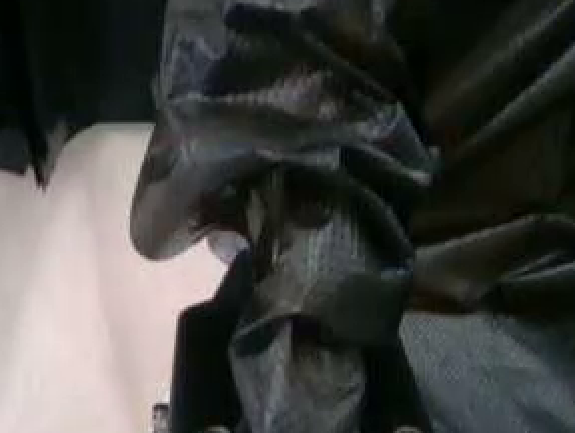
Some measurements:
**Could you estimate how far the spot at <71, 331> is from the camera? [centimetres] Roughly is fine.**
37 centimetres.

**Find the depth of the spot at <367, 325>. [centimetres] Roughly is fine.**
11 centimetres.

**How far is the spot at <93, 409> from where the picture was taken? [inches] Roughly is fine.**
15 inches.

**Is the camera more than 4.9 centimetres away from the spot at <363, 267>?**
Yes.

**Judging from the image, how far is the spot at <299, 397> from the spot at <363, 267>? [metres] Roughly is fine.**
0.02 metres.

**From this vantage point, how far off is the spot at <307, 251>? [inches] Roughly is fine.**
4 inches.

